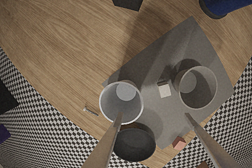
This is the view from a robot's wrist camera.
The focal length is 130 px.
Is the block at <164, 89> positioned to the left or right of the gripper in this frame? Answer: Pretty sure it's right.
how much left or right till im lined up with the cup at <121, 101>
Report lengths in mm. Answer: Maybe 66 millimeters left.
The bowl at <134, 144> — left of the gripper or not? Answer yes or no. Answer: Yes
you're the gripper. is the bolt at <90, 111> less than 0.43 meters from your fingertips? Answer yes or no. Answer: Yes
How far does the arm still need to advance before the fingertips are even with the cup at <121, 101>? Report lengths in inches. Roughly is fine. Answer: Still 5 inches.
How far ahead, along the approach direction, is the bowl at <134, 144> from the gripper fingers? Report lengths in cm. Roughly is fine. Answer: It's 14 centimeters.
